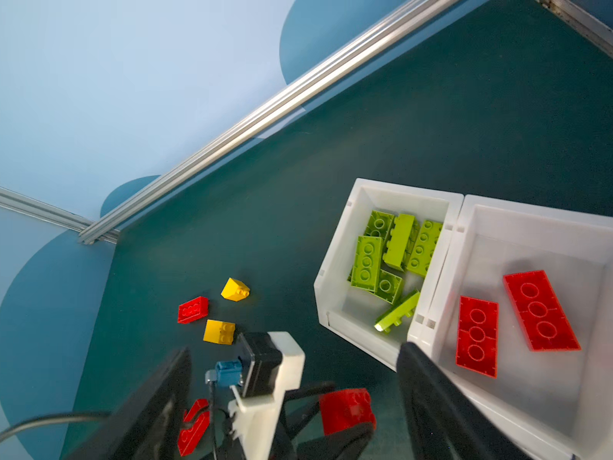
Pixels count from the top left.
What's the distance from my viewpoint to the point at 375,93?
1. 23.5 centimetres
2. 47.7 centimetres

2

